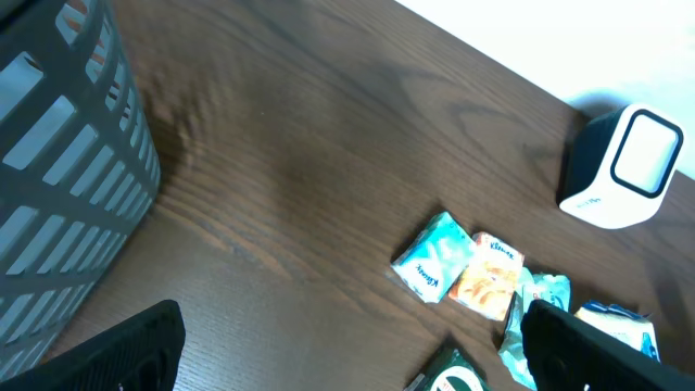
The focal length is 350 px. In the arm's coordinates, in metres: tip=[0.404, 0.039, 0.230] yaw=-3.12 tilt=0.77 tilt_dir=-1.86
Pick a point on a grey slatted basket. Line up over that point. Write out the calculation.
Grey slatted basket: at (80, 172)
Spot straight below the gripper: (271, 300)
Offset right in the image ≈ -0.106 m
Offset up in the image ≈ 0.060 m
Image right, in the arm's axes = (cos(yaw), sin(yaw)) = (cos(-3.12), sin(-3.12)) = (-1.000, -0.022)
Image up, in the arm's axes = (-sin(yaw), cos(yaw)) = (0.022, -1.000)
Move = offset right × image right + offset up × image up = -0.106 × (-1.000, -0.022) + 0.060 × (0.022, -1.000) = (0.107, -0.058) m
Target = tip + move = (0.404, 0.039) + (0.107, -0.058) = (0.511, -0.019) m
Distance to move = √(0.107² + (-0.058)²) = 0.122 m
Already lined up (within 0.02 m)? 0.122 ≥ 0.02, so no
